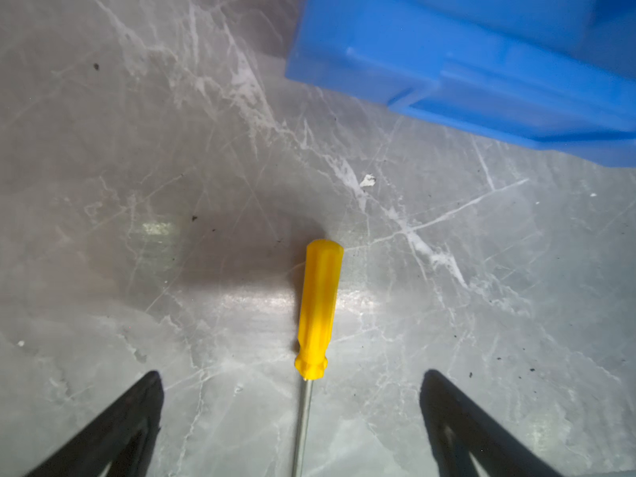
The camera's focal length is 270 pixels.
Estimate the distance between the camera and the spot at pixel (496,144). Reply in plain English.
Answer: About 14.8 centimetres from the camera.
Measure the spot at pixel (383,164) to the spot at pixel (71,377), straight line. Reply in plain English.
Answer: About 18.8 centimetres apart.
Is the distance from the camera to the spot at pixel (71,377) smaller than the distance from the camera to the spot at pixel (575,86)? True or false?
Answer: False.
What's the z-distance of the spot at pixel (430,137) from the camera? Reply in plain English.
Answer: Close to 13.9 centimetres.
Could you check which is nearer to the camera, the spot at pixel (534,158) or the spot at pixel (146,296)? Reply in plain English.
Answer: The spot at pixel (146,296), by the look of it.
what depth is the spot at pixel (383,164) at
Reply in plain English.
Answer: I'd say 13.7 centimetres.
